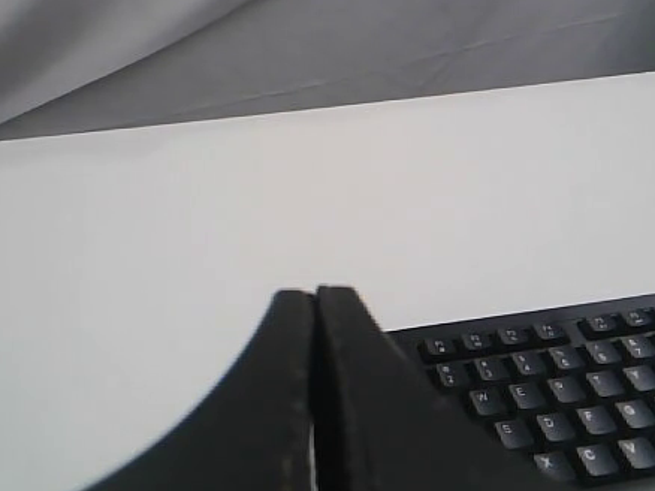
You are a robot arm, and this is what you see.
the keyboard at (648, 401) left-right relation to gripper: right
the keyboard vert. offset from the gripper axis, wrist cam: down by 14.0 cm
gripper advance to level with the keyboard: 17.6 cm
